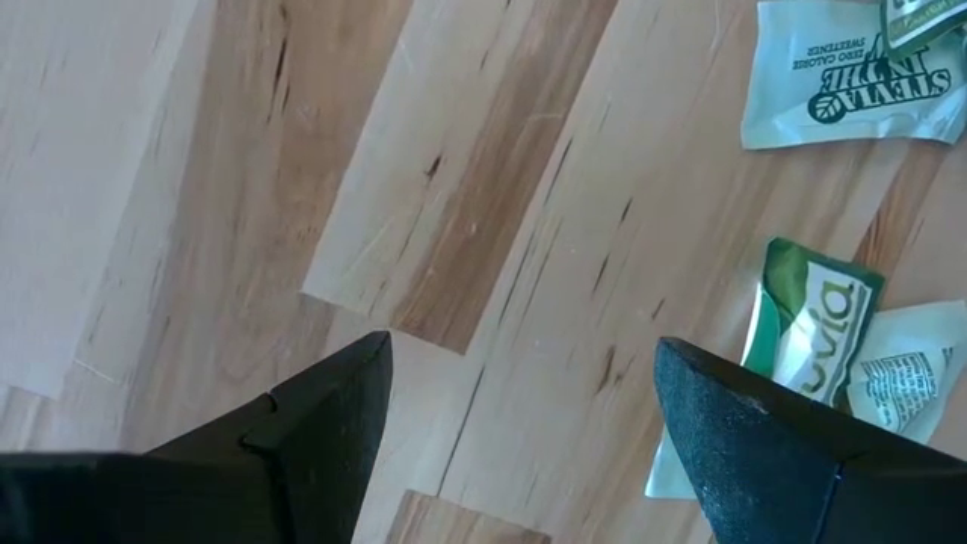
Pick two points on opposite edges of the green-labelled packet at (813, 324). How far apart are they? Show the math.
Physical span: about 3.0 cm
Opposite edges: (755, 304), (862, 341)
Span in pixels = sqrt((862 - 755)^2 + (341 - 304)^2) = 113 px
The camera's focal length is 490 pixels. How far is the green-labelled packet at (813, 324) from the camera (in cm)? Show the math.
Depth = focal length * physical span / span in pixels = 490 * 3.0 / 113 = 13.0 cm
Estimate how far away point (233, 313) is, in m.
0.120
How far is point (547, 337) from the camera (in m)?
0.128
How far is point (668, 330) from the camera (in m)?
0.131
